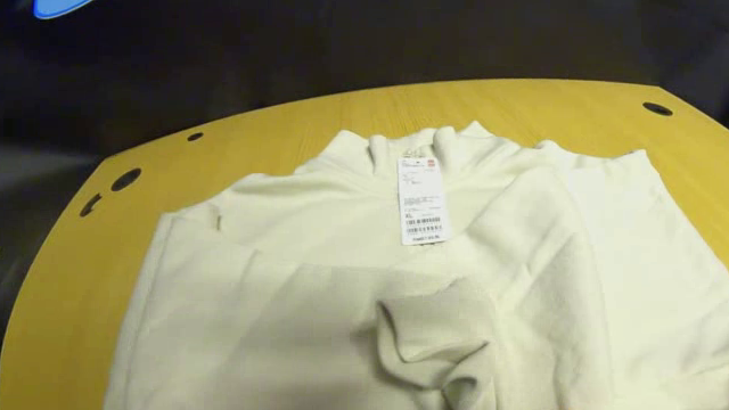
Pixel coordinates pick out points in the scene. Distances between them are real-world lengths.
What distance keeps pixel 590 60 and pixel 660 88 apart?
0.633 ft

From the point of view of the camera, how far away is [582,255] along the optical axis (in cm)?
19.6

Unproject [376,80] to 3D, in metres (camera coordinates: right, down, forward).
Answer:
(0.008, -0.220, 0.539)

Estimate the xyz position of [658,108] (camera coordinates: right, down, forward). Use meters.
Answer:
(0.459, -0.211, 0.439)

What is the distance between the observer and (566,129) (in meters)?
0.397

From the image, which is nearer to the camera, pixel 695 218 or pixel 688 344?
pixel 688 344

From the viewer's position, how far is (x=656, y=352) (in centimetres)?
15.3

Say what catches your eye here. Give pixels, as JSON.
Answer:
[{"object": "garment", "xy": [460, 322]}]

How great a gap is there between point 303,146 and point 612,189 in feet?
1.121

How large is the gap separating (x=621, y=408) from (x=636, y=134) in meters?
0.407

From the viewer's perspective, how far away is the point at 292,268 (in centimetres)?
24.4

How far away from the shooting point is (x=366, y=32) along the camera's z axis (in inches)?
18.14

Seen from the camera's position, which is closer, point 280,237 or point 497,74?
point 280,237

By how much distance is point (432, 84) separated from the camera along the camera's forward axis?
54.5 centimetres

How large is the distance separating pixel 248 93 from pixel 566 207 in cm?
50.5

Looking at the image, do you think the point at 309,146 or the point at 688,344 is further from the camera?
the point at 309,146

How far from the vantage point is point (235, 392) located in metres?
0.181

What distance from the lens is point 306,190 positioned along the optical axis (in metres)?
0.292
